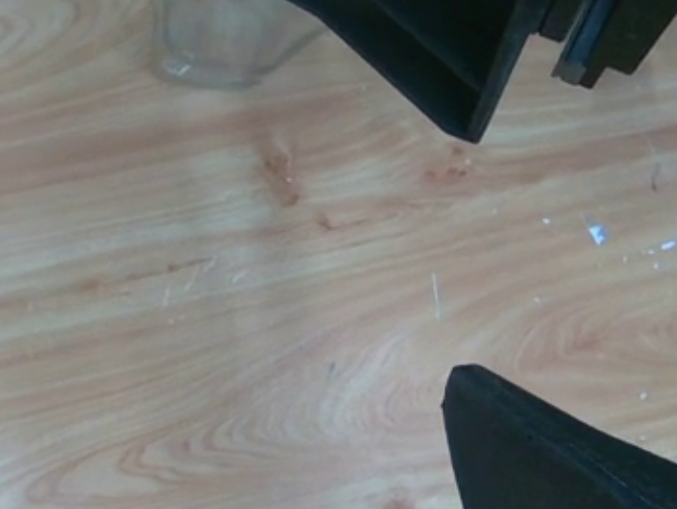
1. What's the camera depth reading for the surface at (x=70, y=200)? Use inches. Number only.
14
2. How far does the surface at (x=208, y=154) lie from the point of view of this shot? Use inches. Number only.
15
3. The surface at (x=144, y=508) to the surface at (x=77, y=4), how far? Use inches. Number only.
9
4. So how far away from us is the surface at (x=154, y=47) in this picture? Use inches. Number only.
15
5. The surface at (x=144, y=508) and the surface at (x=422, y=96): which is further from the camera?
surface at (x=144, y=508)
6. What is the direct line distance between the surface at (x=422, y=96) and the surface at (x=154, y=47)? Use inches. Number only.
8
